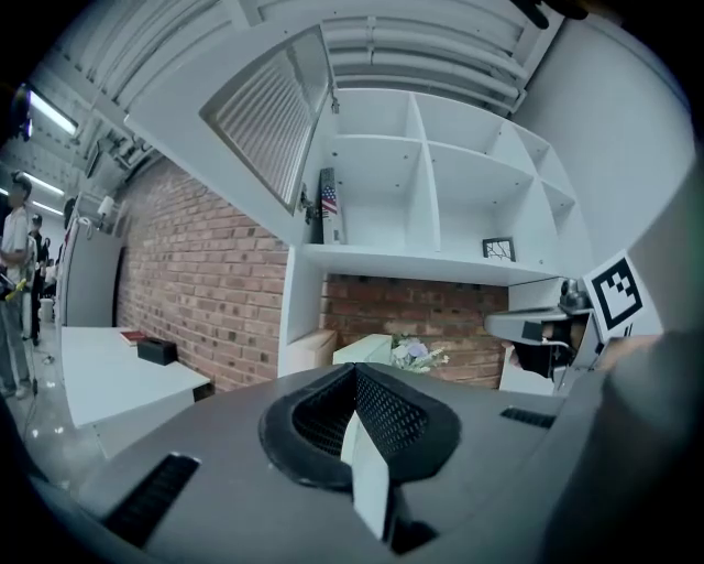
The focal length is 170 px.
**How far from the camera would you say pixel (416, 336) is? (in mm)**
570 mm

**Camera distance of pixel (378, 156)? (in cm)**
40.8 cm

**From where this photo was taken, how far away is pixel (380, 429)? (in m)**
0.075 m

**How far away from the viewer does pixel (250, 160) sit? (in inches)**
6.1 in

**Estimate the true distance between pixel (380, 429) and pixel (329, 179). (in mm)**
491 mm

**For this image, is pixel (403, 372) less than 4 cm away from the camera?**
no

